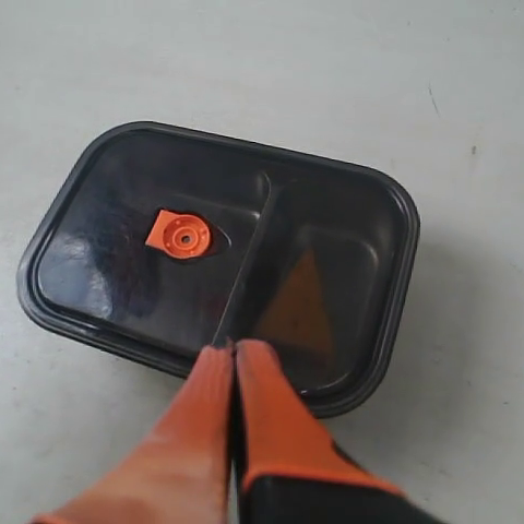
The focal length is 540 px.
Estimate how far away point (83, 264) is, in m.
0.322
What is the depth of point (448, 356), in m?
0.336
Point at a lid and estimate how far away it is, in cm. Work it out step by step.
Position in the image: (180, 240)
Opposite edges: (50, 208), (401, 307)
Size in pixels = sqrt((401 - 50)^2 + (307 - 208)^2) = 365 px
Physical size ≈ 22.3 cm
Depth = focal length * physical size / size in pixels = 540 * 22.3 / 365 = 33.0 cm
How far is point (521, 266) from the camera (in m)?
0.356
